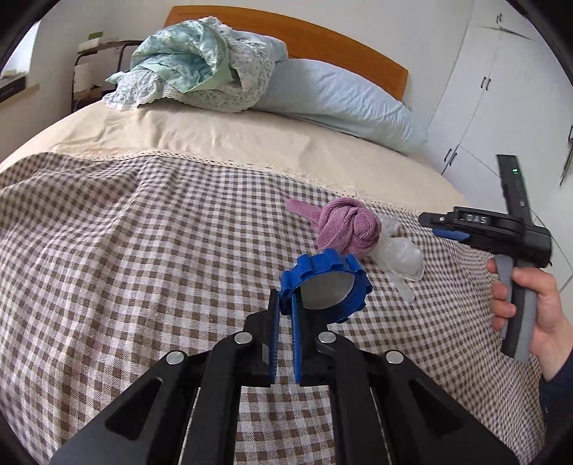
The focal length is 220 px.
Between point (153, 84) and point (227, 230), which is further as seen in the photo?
point (153, 84)

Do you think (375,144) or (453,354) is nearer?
(453,354)

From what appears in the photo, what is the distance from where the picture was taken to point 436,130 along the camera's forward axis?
4.558ft

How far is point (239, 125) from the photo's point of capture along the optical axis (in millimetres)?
519

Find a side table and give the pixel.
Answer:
(96,64)

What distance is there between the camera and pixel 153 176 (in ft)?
0.82

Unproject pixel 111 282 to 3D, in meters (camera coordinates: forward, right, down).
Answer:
(0.132, -0.134, 0.033)

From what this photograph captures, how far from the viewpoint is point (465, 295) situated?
0.909 feet

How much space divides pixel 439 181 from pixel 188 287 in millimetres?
1055

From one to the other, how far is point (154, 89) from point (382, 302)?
0.73 metres

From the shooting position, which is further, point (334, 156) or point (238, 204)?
point (334, 156)

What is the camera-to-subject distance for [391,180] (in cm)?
54.2

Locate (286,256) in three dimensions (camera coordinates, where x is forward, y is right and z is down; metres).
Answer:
(0.228, 0.003, 0.017)

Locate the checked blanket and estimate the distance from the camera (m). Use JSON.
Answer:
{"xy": [125, 258], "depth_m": 0.154}

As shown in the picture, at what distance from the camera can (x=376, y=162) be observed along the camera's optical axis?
2.066ft

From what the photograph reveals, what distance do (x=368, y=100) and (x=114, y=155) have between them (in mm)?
887

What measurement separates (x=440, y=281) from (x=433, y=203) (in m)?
0.37

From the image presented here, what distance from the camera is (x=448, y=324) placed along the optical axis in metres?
0.22

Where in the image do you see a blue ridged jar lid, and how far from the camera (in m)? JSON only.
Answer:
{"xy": [326, 284], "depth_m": 0.123}

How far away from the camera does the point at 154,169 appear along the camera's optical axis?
263mm

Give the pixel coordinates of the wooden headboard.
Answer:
(322,32)
